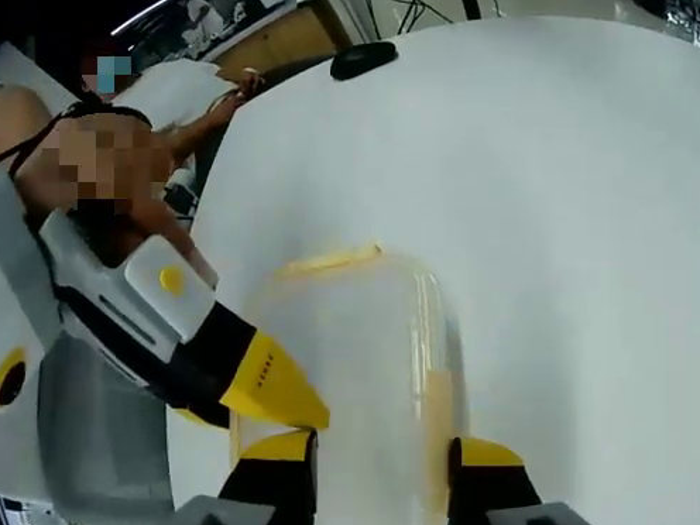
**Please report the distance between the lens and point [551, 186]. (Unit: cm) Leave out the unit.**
18.5

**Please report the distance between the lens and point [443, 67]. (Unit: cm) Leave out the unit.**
29.9

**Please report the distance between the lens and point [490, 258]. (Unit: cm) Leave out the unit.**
18.7

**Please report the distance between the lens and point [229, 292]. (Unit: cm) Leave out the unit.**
28.9

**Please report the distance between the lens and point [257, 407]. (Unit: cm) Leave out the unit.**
8.6

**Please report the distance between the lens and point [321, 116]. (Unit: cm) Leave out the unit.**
35.0

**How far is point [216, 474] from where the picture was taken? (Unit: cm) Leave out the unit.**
21.2

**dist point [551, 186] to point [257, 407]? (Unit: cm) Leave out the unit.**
23.5

